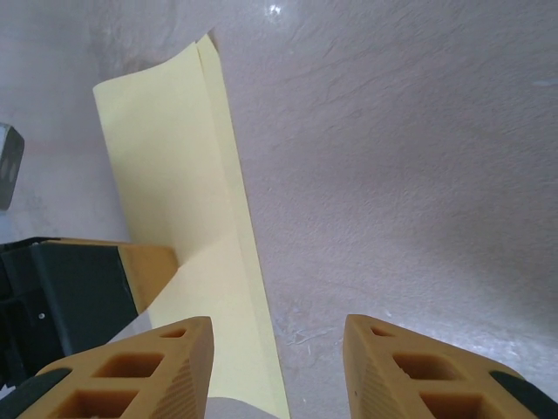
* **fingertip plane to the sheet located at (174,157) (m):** 0.125
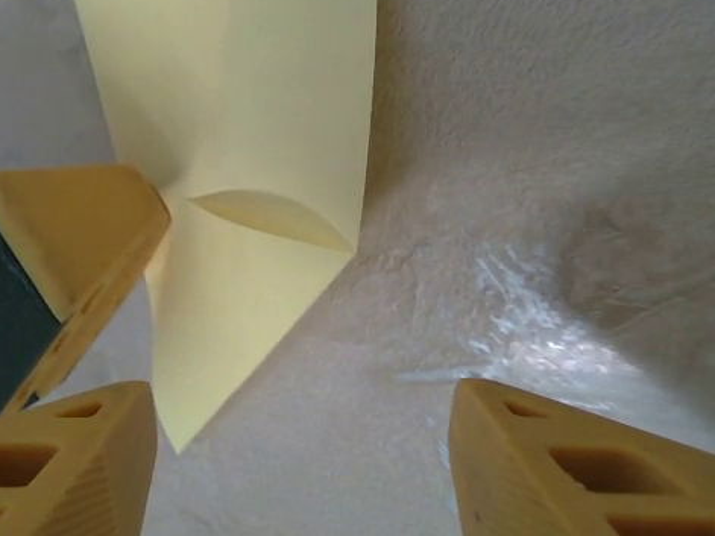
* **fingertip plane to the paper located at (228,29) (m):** 0.065
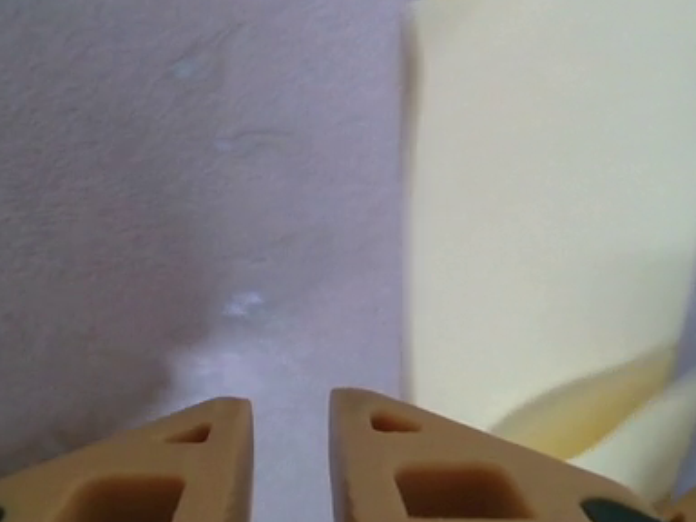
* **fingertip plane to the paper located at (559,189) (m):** 0.057
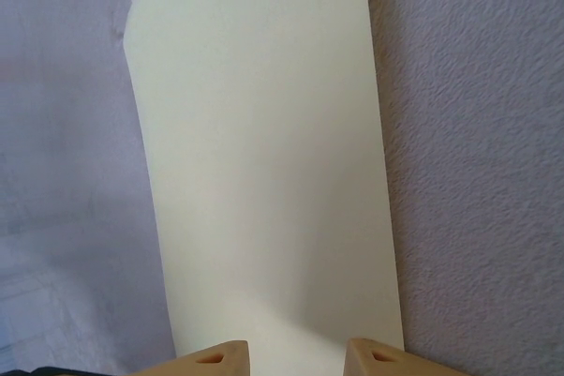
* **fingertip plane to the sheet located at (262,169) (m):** 0.027
